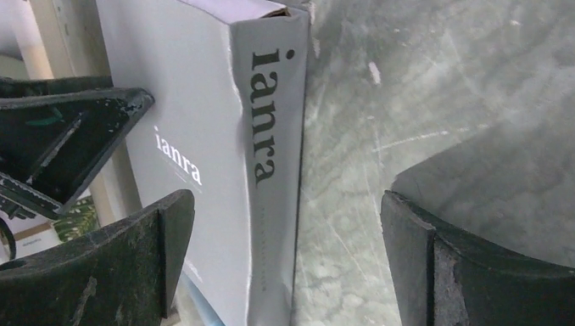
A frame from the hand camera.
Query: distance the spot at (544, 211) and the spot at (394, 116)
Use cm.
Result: 5.7
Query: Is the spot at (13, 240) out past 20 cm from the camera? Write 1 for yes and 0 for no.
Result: 1
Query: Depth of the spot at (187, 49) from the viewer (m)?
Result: 0.165
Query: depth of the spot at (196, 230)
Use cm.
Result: 24.9
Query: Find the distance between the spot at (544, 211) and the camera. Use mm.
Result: 106
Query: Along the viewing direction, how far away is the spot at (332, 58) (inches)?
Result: 6.0
